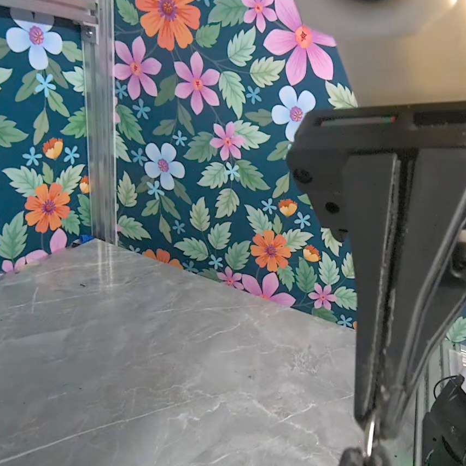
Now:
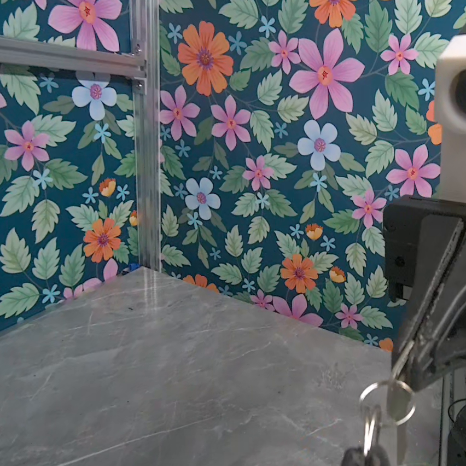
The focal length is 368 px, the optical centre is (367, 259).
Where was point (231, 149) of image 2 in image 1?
[197, 112]
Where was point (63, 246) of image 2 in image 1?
[0, 214]
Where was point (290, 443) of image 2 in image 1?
[261, 430]
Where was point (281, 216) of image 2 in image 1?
[252, 189]
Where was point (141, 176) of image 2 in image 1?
[93, 138]
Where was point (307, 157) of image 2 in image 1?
[282, 127]
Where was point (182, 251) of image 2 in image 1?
[141, 223]
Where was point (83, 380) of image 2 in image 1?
[27, 365]
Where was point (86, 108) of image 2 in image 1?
[24, 54]
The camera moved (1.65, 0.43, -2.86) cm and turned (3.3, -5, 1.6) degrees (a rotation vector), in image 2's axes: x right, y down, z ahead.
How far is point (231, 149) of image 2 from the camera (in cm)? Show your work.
Same point in image 1: (197, 112)
Lens distortion: small, but non-square pixels can throw off triangulation
Estimated depth ~ 76.4 cm
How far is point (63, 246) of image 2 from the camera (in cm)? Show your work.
Same point in image 1: (0, 214)
Lens distortion: small
With the camera's turn undone = (0, 214) rotated by (-3.3, 5, -1.6) degrees = (60, 247)
Shift in x = 60 - 63 = -3 px, too small to triangulate
Estimated depth ~ 68.0 cm
